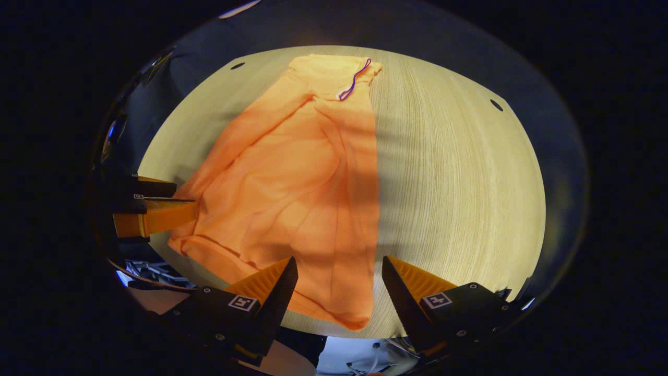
Pixel (358, 252) or pixel (352, 132), which one's closer?
Answer: pixel (358, 252)
Need depth of pixel (454, 155) from the camera. Measure in centimeters.
Answer: ~18.4 cm
How far away does pixel (380, 227) sit from the point where this was shot? Measure in centimeters.
Answer: ~16.0 cm
how far away is pixel (214, 207) from the camera in this shot
Measure in centimeters.
Answer: ~15.8 cm
Give an estimate of the distance between pixel (380, 227) and pixel (454, 177). Measure in centimeters.
Answer: ~12.5 cm
How far are pixel (214, 207) and pixel (352, 132) from each other? Measure in centimeters.
Answer: ~19.1 cm
how far is it pixel (234, 231) to pixel (454, 155)
Measure in centimeters.
Answer: ~29.7 cm
